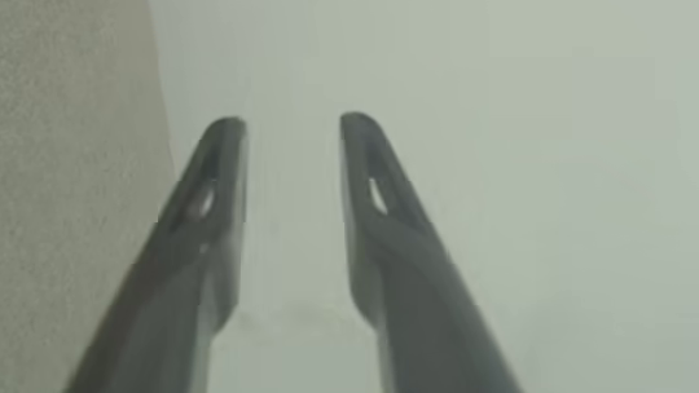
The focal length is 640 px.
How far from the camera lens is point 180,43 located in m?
0.659

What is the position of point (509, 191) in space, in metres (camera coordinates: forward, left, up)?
(0.809, -0.199, 0.008)

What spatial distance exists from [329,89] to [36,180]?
1.547 ft

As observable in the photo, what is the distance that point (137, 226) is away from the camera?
38.1cm

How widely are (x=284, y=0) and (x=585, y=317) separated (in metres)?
0.657

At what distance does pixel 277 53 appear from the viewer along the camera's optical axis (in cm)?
67.0

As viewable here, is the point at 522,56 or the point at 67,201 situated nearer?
the point at 67,201

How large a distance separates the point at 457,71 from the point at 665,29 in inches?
8.74

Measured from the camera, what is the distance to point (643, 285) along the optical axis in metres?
0.931

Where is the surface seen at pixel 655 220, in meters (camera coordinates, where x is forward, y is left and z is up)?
(0.848, -0.396, -0.029)

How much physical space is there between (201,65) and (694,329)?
82.0 cm

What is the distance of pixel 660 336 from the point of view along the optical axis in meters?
1.009

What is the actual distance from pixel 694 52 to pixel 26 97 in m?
0.676

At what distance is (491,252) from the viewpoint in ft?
2.892

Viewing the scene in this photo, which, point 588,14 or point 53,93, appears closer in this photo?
point 53,93

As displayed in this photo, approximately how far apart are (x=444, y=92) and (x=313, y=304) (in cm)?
39.7

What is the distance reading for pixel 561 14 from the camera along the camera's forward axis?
2.116 ft

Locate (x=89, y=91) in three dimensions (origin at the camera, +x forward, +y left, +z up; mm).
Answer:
(304, 129, 52)

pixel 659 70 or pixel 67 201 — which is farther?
pixel 659 70

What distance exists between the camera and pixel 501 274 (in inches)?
35.86

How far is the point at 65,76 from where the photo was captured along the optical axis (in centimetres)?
27.3
